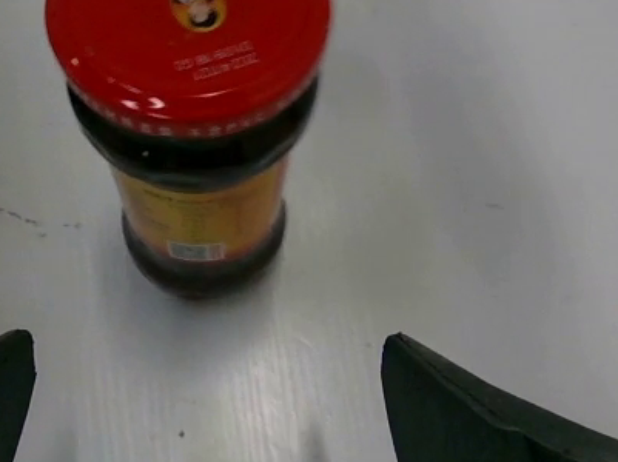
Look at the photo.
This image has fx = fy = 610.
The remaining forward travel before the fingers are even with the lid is five centimetres.
